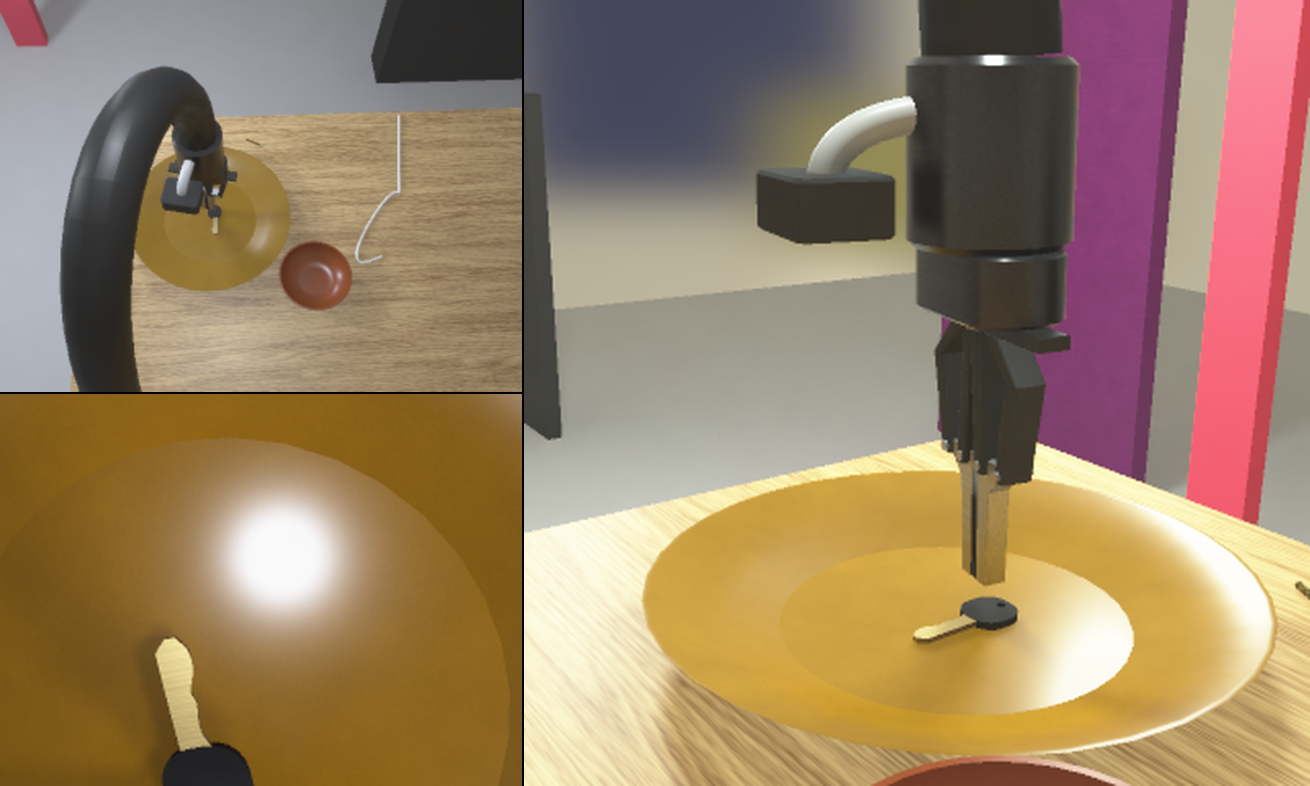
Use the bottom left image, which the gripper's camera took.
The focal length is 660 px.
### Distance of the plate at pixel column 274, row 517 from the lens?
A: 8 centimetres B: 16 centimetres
B

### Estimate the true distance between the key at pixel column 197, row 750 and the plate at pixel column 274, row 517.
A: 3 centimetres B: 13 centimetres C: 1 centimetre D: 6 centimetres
D

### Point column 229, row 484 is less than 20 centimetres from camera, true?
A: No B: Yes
B

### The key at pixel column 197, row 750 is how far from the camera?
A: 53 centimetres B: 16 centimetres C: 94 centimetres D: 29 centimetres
B

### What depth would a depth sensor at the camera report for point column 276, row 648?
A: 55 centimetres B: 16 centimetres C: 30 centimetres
B

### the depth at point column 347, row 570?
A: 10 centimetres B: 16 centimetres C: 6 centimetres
B

